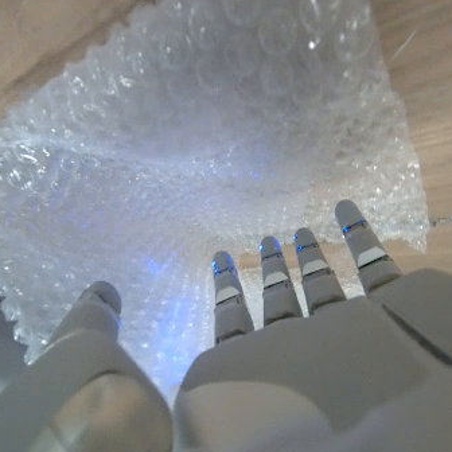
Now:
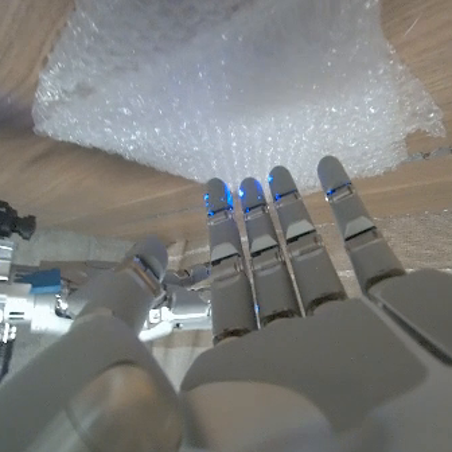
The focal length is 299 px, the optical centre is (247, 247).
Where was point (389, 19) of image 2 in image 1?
[375, 25]
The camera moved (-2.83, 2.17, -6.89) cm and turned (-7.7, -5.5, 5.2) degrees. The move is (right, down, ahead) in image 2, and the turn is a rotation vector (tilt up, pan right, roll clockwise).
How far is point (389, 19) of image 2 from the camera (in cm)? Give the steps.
In image 1: (375, 25)
Lens distortion: small, but non-square pixels can throw off triangulation
Depth ≈ 15.9 cm
